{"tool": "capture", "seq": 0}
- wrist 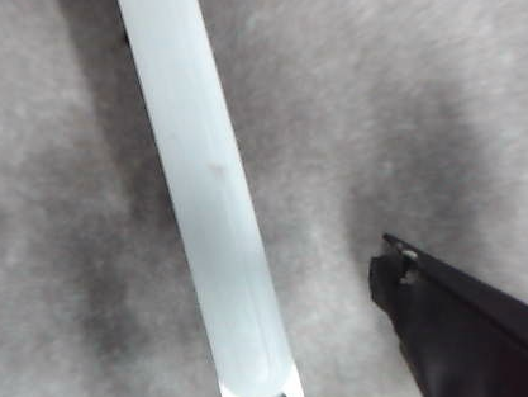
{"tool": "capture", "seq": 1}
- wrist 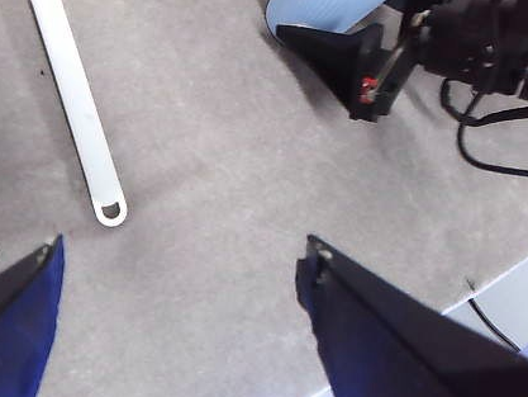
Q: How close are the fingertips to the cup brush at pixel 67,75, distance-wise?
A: ~263 mm
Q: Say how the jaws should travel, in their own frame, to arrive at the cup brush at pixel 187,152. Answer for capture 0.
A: Left by 0 mm / up by 19 mm / forward by 26 mm
